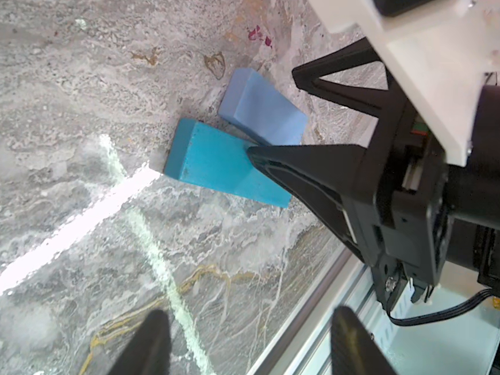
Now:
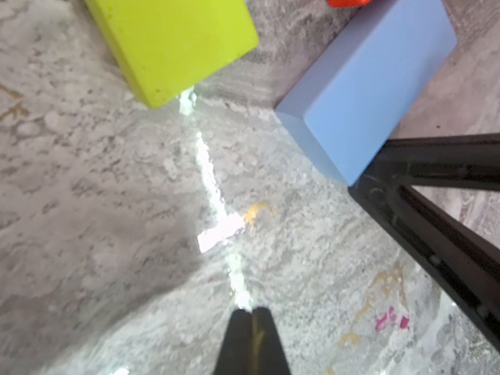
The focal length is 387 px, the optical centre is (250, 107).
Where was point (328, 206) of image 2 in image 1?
out of view
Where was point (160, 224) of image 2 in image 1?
out of view
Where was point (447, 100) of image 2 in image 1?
out of view
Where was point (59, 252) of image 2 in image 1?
out of view
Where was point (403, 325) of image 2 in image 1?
[267, 43]
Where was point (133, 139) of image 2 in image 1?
out of view
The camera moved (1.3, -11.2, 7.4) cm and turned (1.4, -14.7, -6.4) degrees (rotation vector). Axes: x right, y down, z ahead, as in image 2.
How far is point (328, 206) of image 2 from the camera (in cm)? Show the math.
In image 1: out of view, so can't triangulate
Estimated depth ≈ 13.1 cm
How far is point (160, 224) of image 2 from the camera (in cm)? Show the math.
In image 1: out of view, so can't triangulate
Estimated depth ≈ 10.2 cm
